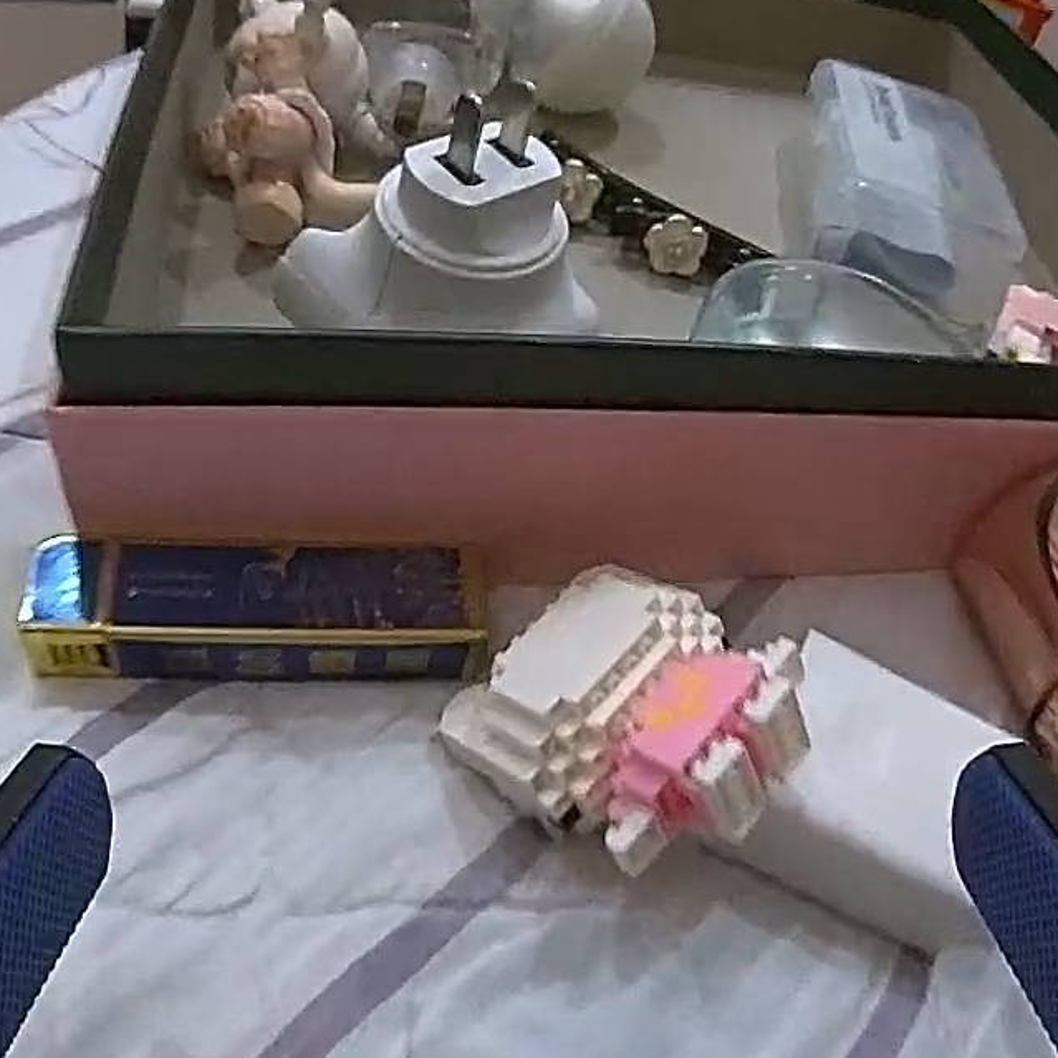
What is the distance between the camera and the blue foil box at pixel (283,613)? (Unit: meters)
I'd estimate 0.164 meters.
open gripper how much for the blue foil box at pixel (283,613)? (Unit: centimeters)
Around 2.2 centimeters, I'd say.
